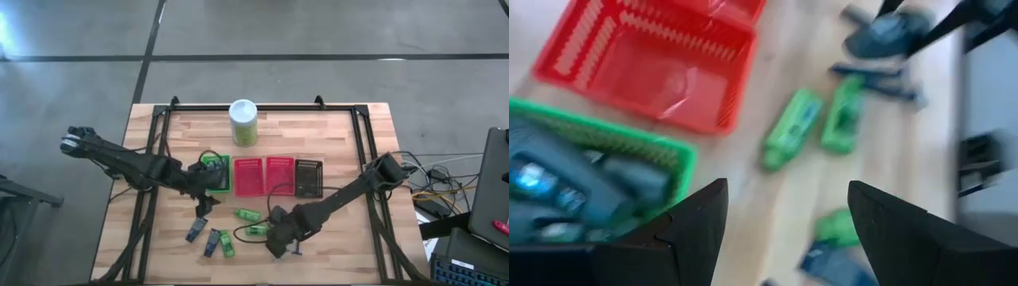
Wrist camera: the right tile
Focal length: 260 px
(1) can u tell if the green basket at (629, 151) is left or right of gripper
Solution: left
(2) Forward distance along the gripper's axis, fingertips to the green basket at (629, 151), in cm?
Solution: 9.9
